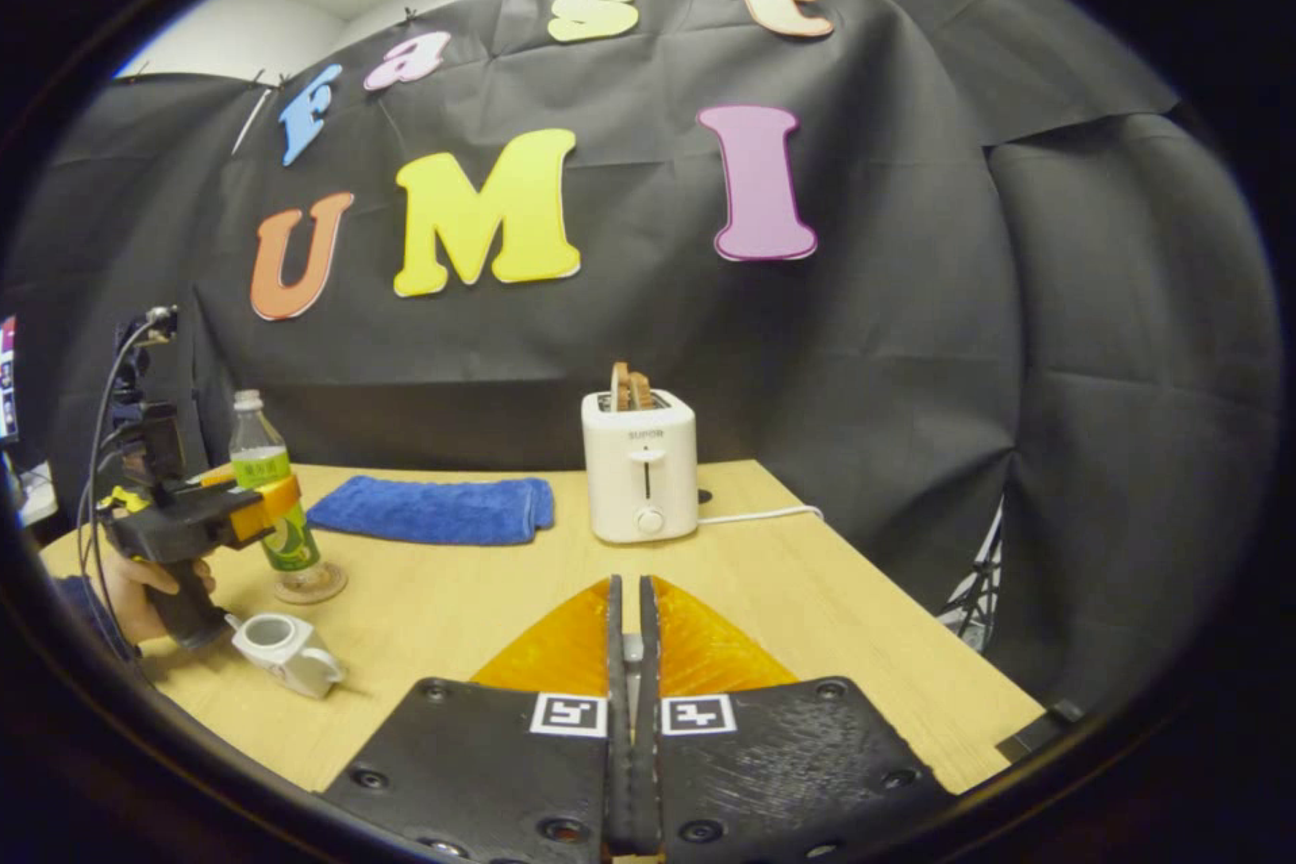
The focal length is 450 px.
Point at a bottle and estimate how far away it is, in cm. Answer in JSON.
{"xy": [310, 578], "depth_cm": 34.8}
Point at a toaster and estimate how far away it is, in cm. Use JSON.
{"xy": [639, 442], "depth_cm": 45.2}
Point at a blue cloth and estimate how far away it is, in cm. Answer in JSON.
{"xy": [453, 514], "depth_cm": 56.9}
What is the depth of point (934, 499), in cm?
60.1
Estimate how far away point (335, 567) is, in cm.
41.3
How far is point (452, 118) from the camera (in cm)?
62.8
